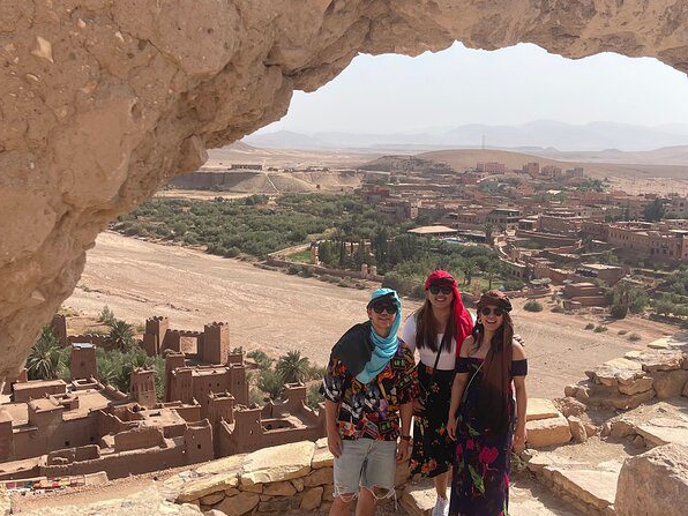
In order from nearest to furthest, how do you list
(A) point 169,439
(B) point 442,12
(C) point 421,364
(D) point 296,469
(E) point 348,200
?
(B) point 442,12
(C) point 421,364
(D) point 296,469
(A) point 169,439
(E) point 348,200

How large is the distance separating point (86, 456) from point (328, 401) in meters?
4.18

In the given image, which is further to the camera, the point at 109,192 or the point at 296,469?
the point at 296,469

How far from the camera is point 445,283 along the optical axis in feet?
12.4

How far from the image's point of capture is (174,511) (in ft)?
11.7

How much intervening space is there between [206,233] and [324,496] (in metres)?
32.0

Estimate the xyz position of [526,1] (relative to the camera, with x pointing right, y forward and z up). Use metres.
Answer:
(0.73, 2.86, 1.01)

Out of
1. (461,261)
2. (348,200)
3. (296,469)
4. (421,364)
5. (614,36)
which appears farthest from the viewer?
(348,200)

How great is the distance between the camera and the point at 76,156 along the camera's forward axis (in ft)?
7.30

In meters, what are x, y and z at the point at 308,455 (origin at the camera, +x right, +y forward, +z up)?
(-0.25, 5.27, -1.43)

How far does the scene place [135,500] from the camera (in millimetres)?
3841

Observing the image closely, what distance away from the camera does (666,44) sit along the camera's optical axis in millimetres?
3282

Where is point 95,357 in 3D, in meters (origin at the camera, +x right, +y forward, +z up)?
(-3.72, 11.12, -1.50)

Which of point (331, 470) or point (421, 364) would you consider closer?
point (421, 364)

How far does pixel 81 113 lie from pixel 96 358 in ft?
33.5

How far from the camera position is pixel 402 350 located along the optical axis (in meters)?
3.73

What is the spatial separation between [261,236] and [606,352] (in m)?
21.9

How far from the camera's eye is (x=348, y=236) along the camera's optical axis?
34.1 metres

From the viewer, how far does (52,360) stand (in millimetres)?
12110

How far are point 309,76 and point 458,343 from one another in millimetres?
1781

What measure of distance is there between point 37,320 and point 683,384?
706 centimetres

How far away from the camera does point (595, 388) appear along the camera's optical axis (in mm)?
7493

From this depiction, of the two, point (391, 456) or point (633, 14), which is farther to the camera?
point (391, 456)
